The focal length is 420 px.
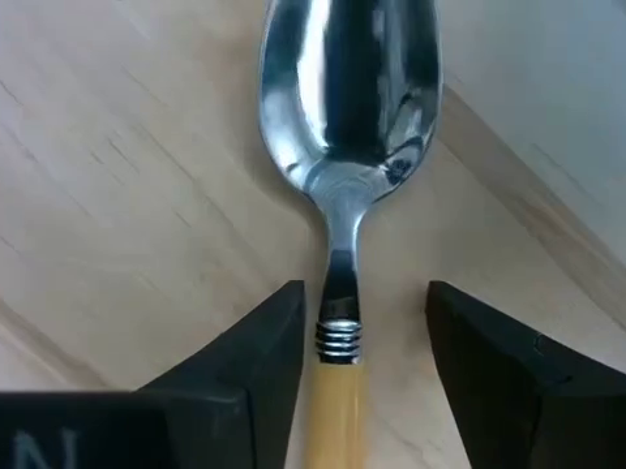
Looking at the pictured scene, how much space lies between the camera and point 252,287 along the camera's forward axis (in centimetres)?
10.9

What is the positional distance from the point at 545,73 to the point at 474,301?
0.060 metres

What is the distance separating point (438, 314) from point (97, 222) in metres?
0.087

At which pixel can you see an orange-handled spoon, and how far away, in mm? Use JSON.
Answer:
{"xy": [348, 143], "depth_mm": 100}

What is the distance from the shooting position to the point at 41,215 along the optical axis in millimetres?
108

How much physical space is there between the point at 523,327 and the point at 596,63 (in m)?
0.072

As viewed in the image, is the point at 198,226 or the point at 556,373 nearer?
the point at 556,373

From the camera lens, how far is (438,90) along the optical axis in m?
0.099

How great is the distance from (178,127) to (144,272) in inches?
1.48

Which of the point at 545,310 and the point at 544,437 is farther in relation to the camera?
the point at 545,310

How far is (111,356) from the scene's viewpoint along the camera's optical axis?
112 mm

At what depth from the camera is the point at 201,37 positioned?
10.3 centimetres

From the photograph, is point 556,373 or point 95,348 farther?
point 95,348

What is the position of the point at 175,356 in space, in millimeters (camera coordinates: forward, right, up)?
(111, -35, -31)

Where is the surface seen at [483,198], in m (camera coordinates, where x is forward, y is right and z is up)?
(0.105, 0.043, 0.009)

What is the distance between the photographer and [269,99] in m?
0.099

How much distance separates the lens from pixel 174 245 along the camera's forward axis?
108 mm

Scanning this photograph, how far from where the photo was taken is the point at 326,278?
0.103m
